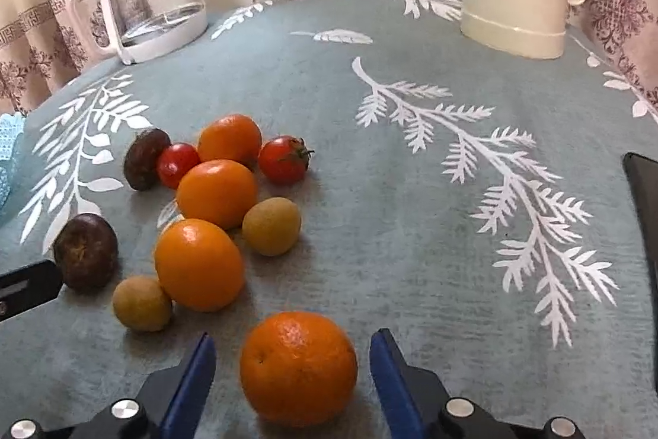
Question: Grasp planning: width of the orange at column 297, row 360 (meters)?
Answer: Approximately 0.037 meters.

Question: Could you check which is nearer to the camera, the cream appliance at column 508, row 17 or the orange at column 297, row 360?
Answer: The orange is closest.

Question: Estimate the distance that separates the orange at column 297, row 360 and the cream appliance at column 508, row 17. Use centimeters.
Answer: ~36.8 centimeters

